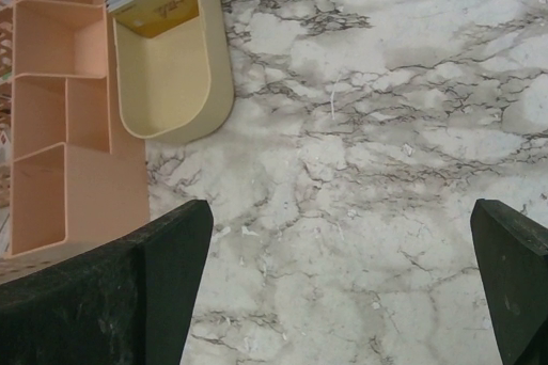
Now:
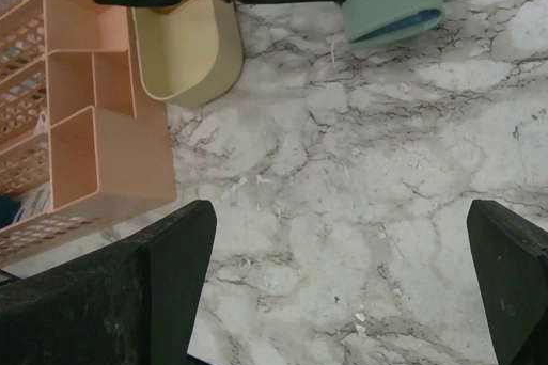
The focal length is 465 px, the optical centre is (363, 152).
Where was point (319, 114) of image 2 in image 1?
[314, 168]
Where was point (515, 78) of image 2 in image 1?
[525, 153]
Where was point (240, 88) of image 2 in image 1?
[229, 129]
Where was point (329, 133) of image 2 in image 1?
[324, 190]
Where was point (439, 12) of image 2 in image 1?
moved
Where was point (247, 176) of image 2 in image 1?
[231, 226]
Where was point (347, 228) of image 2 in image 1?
[339, 295]
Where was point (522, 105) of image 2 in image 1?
[532, 182]
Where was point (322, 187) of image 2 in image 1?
[313, 247]
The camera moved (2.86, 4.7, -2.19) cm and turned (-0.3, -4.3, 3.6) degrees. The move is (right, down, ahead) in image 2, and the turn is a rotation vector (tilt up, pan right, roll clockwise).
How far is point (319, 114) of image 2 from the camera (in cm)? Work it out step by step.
Match in image 1: (314, 168)
Lens distortion: small
Corrected for the turn = (314, 168) rotated by (0.3, 4.3, -3.6) degrees = (350, 167)
Shift in y = 167 - 114 = 53 px
Pixels from centre = 167 - 152 = 15 px
Depth = (focal length * move down - pixels from centre * move ahead) / shift = (465 * 4.7 - 15 * (-2.19)) / 53 = (2185.5 - (-32.85)) / 53 = 2218.35 / 53 = 41.9 cm
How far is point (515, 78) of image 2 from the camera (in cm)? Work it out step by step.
Match in image 1: (525, 153)
Lens distortion: small
Corrected for the turn = (525, 153) rotated by (0.3, 4.3, -3.6) degrees = (565, 139)
Shift in y = 139 - 78 = 61 px
Pixels from centre = 139 - 152 = -13 px
Depth = (focal length * move down - pixels from centre * move ahead) / shift = (465 * 4.7 - (-13) * (-2.19)) / 61 = (2185.5 - 28.47) / 61 = 2157.03 / 61 = 35.4 cm
